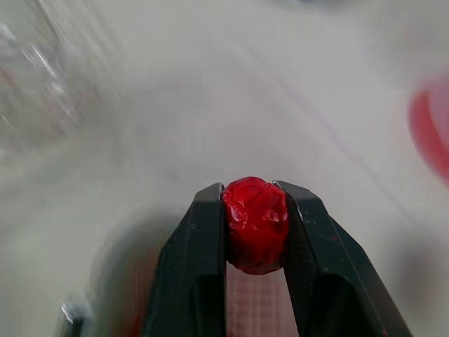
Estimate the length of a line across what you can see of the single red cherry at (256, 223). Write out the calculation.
Actual span ≈ 2.7 cm
Opposite edges: (252, 177), (261, 273)
Apparent span = sqrt((261 - 252)^2 + (273 - 177)^2) = 96 px
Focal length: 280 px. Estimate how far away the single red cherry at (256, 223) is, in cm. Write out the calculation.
Distance = focal length * actual span / apparent span = 280 * 2.7 / 96 = 7.9 cm
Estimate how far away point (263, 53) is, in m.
0.32
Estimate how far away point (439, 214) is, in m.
0.27
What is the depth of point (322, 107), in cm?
30.2
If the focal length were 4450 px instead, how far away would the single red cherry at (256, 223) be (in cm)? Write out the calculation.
Distance = focal length * actual span / apparent span = 4450 * 2.7 / 96 = 125.2 cm
